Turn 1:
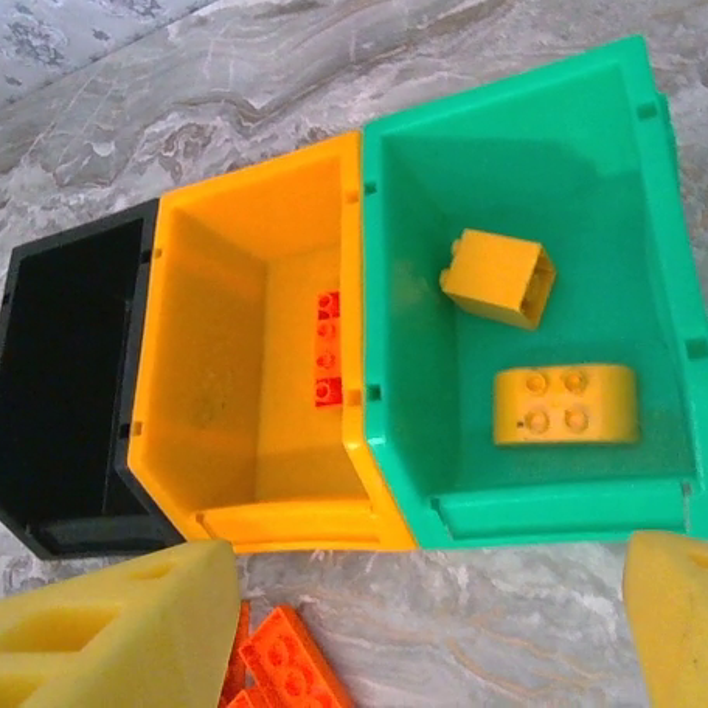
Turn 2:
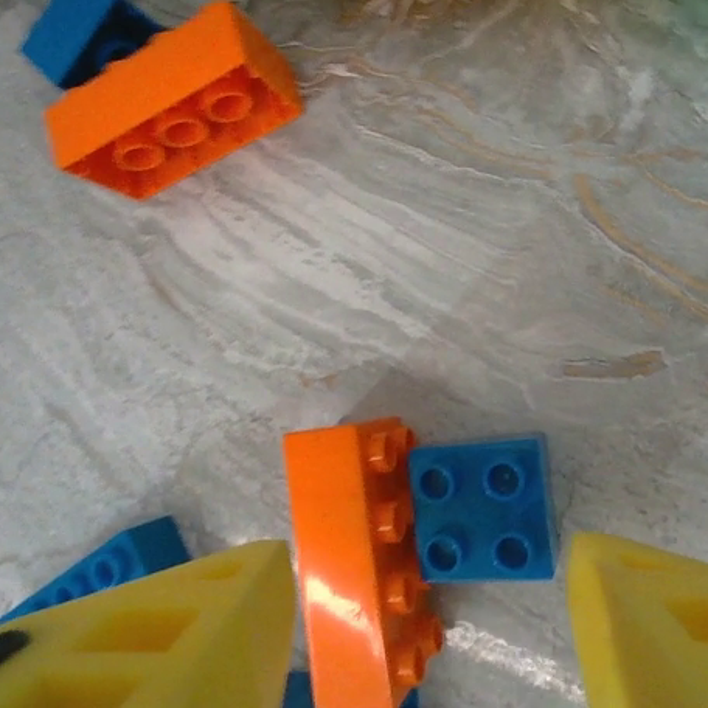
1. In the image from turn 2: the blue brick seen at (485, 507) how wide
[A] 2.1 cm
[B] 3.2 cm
B
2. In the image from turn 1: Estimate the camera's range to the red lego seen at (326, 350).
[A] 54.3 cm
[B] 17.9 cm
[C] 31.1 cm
C
